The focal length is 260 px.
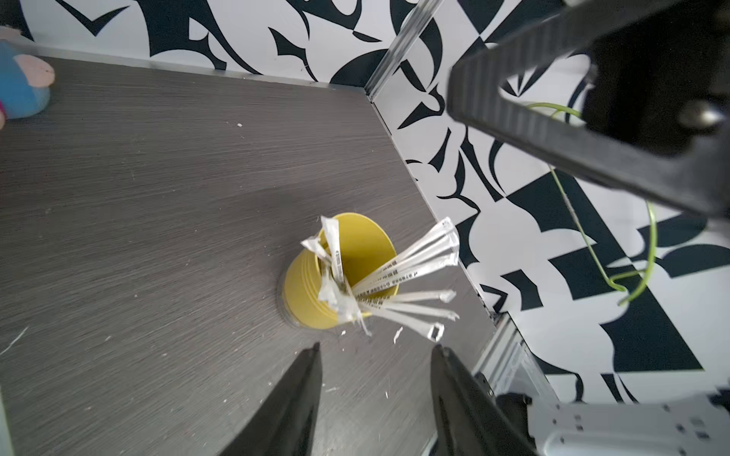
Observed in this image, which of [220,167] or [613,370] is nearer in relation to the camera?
[220,167]

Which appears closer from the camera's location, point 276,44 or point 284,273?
point 284,273

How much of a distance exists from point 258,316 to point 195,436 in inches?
4.94

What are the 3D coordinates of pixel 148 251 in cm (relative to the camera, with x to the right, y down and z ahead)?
(-27.4, 3.8, 31.2)

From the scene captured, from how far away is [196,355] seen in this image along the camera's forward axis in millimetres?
298

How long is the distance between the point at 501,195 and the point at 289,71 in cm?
57.5

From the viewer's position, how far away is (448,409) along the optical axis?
0.223 feet

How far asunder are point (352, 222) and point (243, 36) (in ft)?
1.337

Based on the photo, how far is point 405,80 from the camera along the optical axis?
73.7cm

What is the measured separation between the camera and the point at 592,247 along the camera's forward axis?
53.5 cm

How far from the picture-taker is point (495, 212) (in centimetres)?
65.5

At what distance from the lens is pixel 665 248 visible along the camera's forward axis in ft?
1.510

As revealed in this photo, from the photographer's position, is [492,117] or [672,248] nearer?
[492,117]

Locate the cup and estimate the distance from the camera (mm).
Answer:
(303, 301), 299 mm

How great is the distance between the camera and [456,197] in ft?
2.355

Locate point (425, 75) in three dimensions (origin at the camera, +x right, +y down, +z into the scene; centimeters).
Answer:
(14.5, -36.6, 69.6)

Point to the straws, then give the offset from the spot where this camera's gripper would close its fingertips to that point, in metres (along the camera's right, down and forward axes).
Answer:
[411, 268], offset (0.047, 0.005, 0.212)

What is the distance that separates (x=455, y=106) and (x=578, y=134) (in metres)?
0.039

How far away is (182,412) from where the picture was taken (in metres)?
0.272
